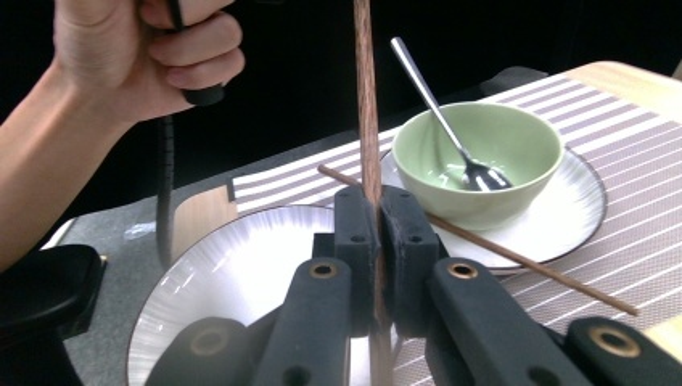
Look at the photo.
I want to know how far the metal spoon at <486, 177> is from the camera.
11.1 inches
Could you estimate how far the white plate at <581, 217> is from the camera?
10.4 inches
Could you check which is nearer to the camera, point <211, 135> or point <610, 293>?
Point <610, 293>
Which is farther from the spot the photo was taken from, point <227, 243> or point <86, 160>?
Point <227, 243>
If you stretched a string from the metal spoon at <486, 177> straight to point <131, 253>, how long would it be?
54.4 inches
